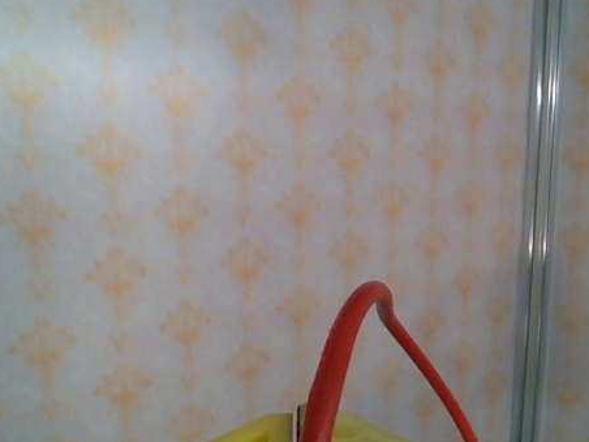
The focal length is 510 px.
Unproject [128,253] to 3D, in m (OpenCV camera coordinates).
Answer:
(-0.170, 0.034, 0.523)

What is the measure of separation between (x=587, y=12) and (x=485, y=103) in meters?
0.19

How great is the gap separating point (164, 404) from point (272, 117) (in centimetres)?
34.2

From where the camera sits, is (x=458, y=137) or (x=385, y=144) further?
(x=458, y=137)

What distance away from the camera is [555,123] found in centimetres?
77.1

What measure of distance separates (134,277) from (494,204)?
53.2 cm

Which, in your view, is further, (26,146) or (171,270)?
(171,270)

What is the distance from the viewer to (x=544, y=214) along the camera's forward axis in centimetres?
78.6

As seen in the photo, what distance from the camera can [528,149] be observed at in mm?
790

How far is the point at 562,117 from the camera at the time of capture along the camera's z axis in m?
0.77

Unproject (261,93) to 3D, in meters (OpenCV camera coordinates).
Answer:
(-0.037, -0.142, 0.577)

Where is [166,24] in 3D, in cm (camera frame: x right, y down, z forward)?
(-12.8, -19.6, 52.0)

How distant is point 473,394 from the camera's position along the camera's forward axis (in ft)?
2.61

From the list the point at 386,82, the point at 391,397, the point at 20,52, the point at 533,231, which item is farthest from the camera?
the point at 533,231

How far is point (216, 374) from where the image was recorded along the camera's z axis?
58.3 centimetres

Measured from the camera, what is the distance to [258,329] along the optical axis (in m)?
0.60

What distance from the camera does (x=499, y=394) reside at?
2.706ft

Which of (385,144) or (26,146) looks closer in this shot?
(26,146)

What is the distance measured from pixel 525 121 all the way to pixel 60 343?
0.70 m

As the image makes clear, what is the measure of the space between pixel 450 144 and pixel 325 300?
28.3 centimetres

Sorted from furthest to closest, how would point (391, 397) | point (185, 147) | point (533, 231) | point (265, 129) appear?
point (533, 231) → point (391, 397) → point (265, 129) → point (185, 147)

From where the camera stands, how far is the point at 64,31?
478 mm

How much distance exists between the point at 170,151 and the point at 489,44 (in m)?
0.48
